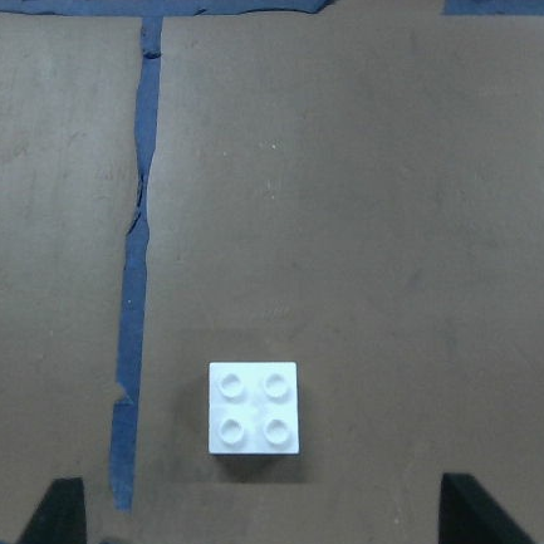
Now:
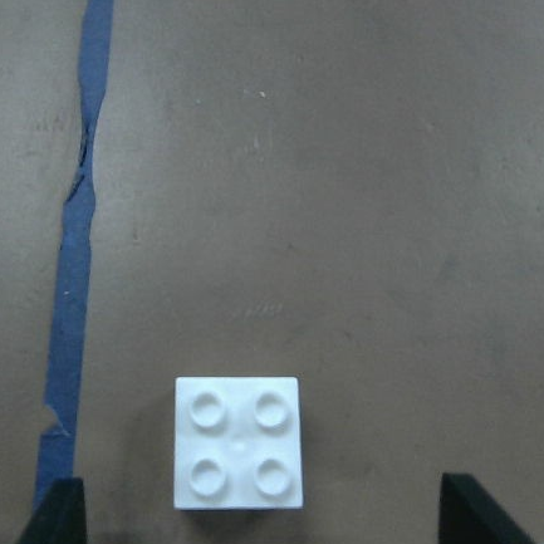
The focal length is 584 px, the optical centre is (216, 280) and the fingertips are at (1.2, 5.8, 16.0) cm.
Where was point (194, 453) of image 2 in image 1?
[223, 415]
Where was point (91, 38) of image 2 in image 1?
[143, 106]
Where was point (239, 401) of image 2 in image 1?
[254, 379]
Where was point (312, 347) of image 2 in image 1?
[309, 340]
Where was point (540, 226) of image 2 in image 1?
[488, 245]
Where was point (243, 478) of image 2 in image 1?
[256, 432]
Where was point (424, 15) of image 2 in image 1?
[401, 78]
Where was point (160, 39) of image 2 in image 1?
[195, 105]
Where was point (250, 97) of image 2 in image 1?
[264, 149]
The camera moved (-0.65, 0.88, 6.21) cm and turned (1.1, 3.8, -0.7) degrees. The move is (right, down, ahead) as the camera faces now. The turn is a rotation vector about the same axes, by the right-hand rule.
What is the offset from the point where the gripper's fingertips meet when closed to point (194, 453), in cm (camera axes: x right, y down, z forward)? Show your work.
Same point in image 1: (223, 415)
Lens distortion: small
Corrected for the turn = (223, 415) rotated by (-1.1, -3.8, 0.7) degrees = (182, 427)
Disparity in y = 427 − 453 = -26 px
Pixels from centre = 427 − 280 = 147 px
Depth = (focal length × move down − pixels from centre × move ahead) / disparity = (584 × 0.88 − 147 × 6.21) / (-26) = (513.92 − 912.87) / (-26) = -398.95 / (-26) = 15.3 cm
Right of the camera = (x − centre x) × depth / focal length = (194 − 216) × 15.3 / 584 = -0.6 cm
Down from the camera = (y − centre y) × depth / focal length = (453 − 280) × 15.3 / 584 = 4.5 cm
From the fingertips = (right, down, depth) − fingertips = (-0.6, 4.5, 15.3) − (1.2, 5.8, 16.0) = (-1.8, -1.3, -0.7) cm
Between the fingers? maybe
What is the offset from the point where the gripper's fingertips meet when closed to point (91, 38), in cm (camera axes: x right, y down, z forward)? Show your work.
Same point in image 1: (143, 106)
Lens distortion: small
Corrected for the turn = (143, 106) rotated by (-1.1, -3.8, 0.7) degrees = (106, 115)
Disparity in y = 115 − 38 = 77 px
Pixels from centre = 115 − 280 = -165 px
Depth = (focal length × move down − pixels from centre × move ahead) / disparity = (584 × 0.88 − (-165) × 6.21) / 77 = (513.92 − (-1024.65)) / 77 = 1538.57 / 77 = 20.0 cm
Right of the camera = (x − centre x) × depth / focal length = (91 − 216) × 20.0 / 584 = -4.3 cm
Down from the camera = (y − centre y) × depth / focal length = (38 − 280) × 20.0 / 584 = -8.3 cm
From the fingertips = (right, down, depth) − fingertips = (-4.3, -8.3, 20.0) − (1.2, 5.8, 16.0) = (-5.5, -14.1, 4.0) cm
Between the fingers? no
